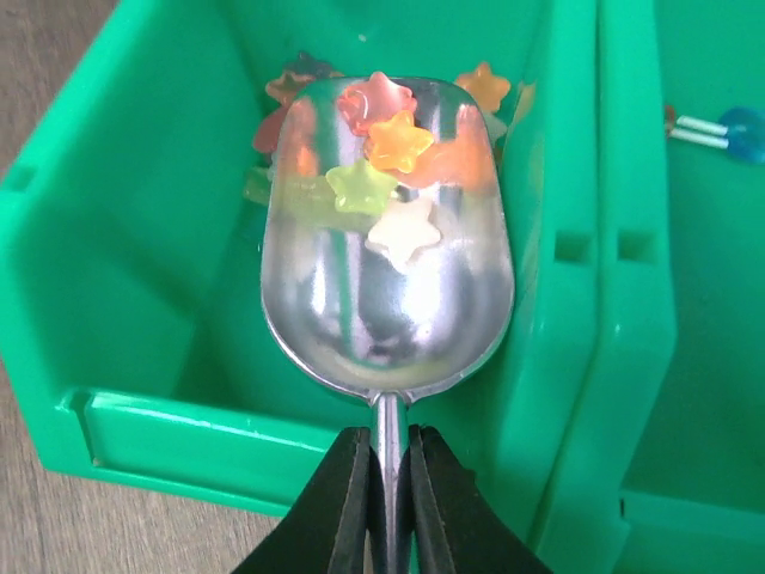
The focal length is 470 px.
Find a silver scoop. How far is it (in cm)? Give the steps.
Position in the image: (386, 334)
Endpoints: (269, 325), (506, 325)
Size in the image = 506 - 269 = 237 px
True size ~ 5.0 cm
Depth = focal length * true size / size in the image = 470 * 5.0 / 237 = 9.9 cm
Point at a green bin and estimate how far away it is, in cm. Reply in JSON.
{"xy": [610, 439], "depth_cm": 8.1}
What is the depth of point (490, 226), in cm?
11.4
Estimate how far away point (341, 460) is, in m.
0.07
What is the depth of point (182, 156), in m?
0.14
